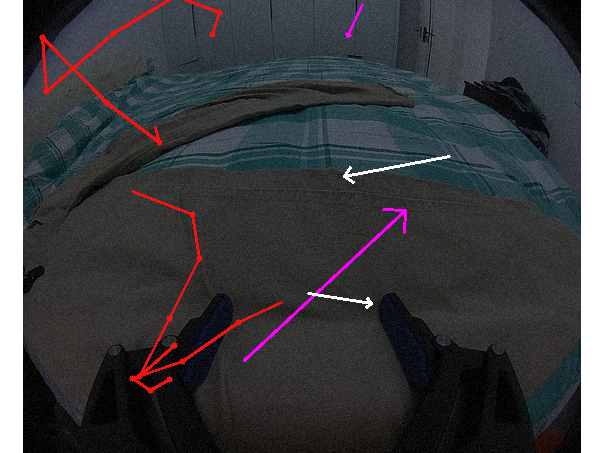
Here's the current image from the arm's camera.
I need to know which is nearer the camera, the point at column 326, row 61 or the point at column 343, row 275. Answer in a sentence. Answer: That's the point at column 343, row 275.
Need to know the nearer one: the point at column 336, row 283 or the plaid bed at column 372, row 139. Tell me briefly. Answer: Going with the point at column 336, row 283.
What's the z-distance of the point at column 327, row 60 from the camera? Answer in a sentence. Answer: The camera is 96.3 centimeters from the point at column 327, row 60.
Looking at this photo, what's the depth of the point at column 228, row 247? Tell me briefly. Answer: Depth: 11.9 centimeters.
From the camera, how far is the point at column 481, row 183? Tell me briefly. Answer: Around 16.0 centimeters.
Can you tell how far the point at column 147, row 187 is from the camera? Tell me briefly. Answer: 16.7 centimeters, roughly.
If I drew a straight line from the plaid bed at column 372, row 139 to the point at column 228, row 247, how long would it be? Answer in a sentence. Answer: They're about 19.0 centimeters apart.
